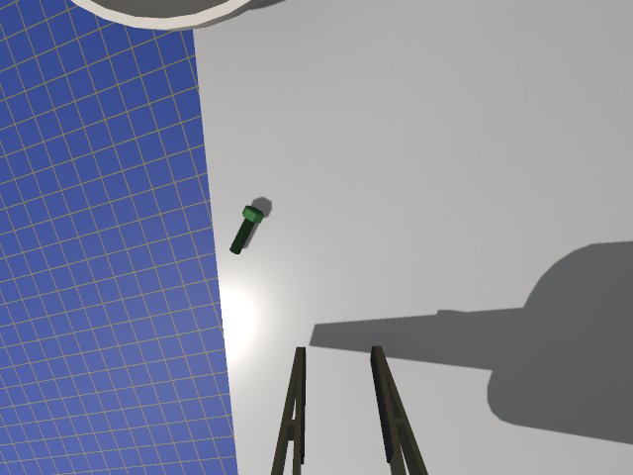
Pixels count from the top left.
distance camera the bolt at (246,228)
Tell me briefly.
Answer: The bolt at (246,228) sits about 13.0cm away.
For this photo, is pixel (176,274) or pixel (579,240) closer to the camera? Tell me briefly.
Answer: Pixel (579,240), I think.
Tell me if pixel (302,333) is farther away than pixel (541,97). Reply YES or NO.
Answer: YES
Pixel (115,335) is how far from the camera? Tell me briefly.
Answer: 15.8cm from the camera.
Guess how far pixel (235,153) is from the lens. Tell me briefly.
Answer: It's about 13.1cm away.
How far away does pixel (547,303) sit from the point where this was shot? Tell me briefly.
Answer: It's about 12.3cm away.
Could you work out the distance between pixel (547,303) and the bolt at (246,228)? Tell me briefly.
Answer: ~12.3cm
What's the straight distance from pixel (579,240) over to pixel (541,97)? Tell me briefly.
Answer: ~5.4cm
